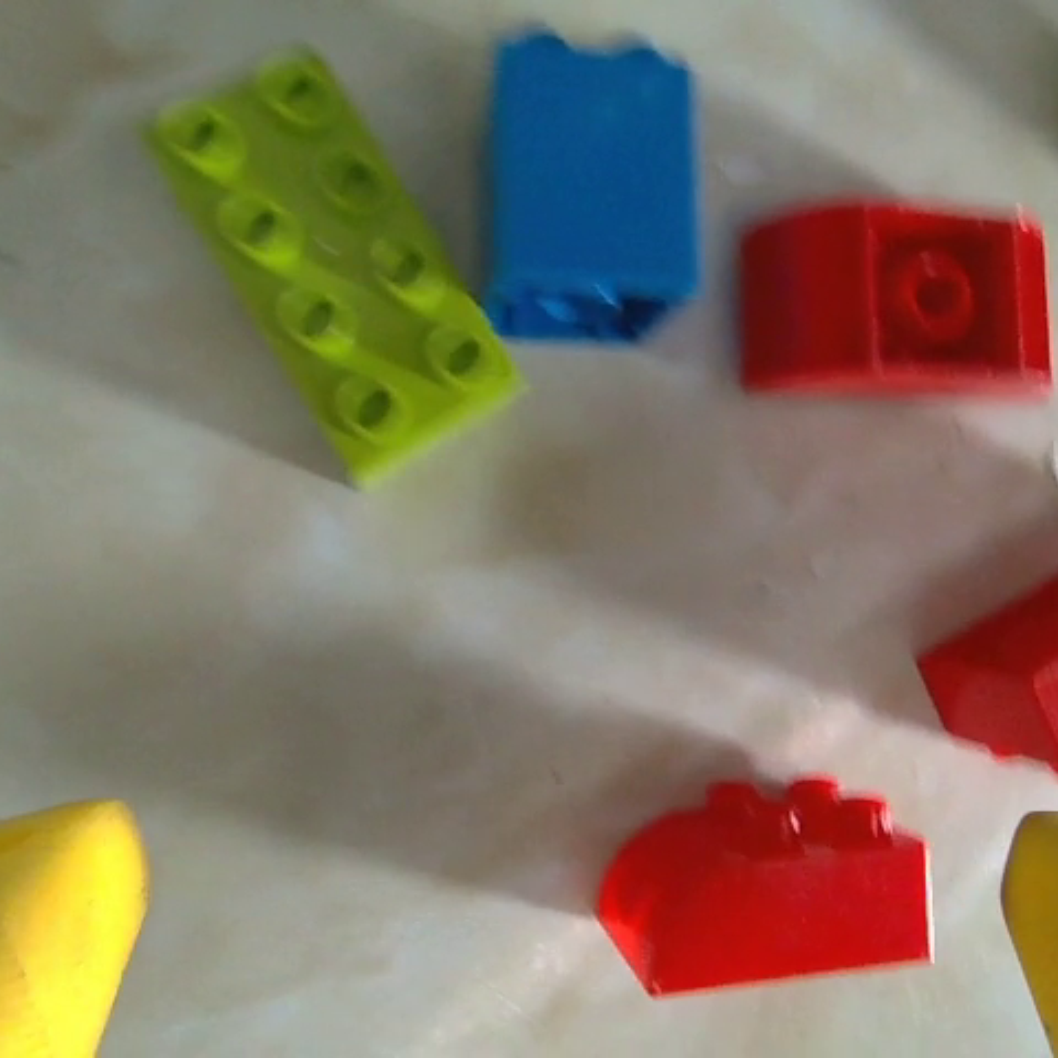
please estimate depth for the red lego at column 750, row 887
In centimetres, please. 13cm.
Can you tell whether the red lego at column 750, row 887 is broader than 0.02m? Yes
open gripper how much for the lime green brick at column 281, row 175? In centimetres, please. I'd put it at 3cm.
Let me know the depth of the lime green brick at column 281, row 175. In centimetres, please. It's 13cm away.
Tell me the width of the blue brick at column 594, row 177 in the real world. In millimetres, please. It's about 33mm across.
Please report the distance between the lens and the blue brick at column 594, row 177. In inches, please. It's about 5in away.
